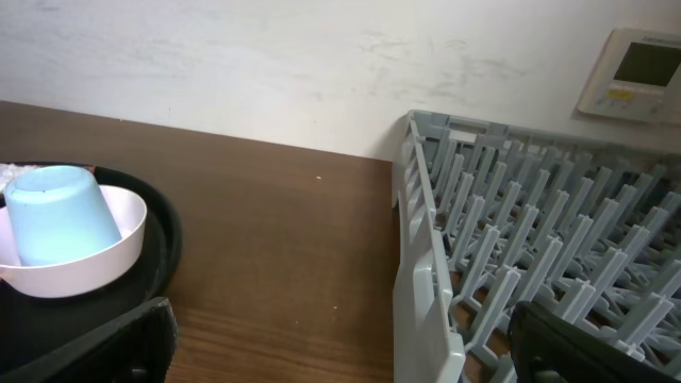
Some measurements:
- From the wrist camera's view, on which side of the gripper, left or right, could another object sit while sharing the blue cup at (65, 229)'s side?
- left
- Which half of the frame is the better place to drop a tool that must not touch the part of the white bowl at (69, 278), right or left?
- right
